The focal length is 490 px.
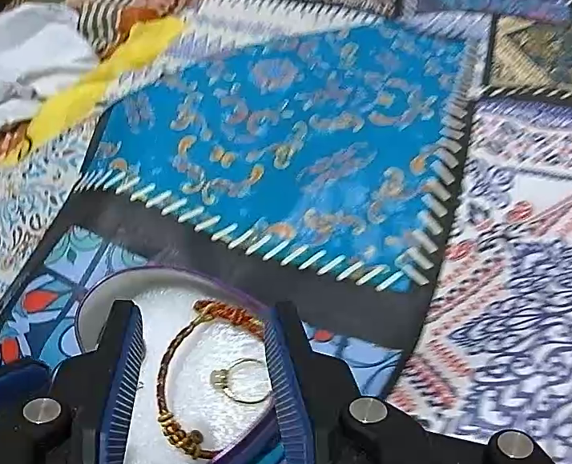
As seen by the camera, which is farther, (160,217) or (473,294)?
(160,217)

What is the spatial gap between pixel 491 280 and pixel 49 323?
216mm

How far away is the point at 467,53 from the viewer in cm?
36.2

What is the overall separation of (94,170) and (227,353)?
0.16 meters

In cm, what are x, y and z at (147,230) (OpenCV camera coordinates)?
(-7.3, -0.1, 25.5)

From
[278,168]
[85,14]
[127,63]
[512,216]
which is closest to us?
[512,216]

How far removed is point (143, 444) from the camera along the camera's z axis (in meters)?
0.17

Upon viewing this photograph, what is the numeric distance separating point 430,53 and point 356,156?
158mm

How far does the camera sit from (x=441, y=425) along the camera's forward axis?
0.508 feet

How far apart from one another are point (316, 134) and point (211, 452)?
188mm

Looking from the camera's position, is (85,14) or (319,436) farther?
(85,14)

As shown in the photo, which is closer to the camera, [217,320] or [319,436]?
[319,436]

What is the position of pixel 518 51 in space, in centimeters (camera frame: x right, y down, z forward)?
(19.5, -13.9, 35.2)

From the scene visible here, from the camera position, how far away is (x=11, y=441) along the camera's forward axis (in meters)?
0.07

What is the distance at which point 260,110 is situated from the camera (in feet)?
1.00

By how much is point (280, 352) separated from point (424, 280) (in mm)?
148

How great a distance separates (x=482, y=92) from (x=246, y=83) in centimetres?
15.9

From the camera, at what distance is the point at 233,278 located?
24.9 cm

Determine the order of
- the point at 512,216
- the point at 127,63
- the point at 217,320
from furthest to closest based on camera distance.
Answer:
the point at 127,63, the point at 512,216, the point at 217,320

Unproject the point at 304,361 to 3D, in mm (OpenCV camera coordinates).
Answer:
(4, 26, 98)

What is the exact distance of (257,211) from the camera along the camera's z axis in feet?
0.88

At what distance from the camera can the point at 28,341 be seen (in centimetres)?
22.4

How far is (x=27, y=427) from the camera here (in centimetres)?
6.8
